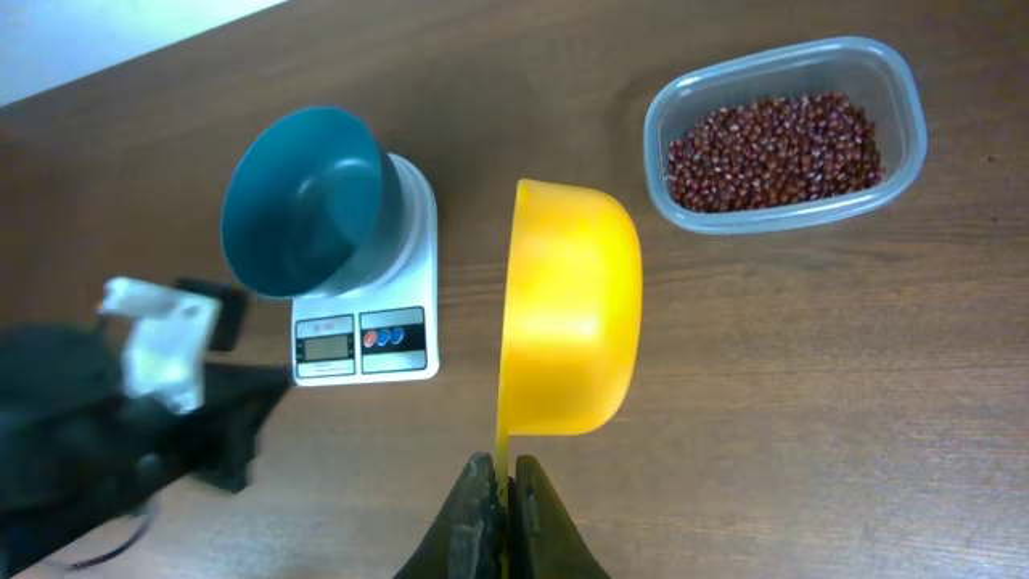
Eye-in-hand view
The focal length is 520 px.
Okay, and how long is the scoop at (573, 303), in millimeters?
52 mm
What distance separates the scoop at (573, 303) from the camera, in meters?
0.099 m
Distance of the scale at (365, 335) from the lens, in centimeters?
47.5 cm
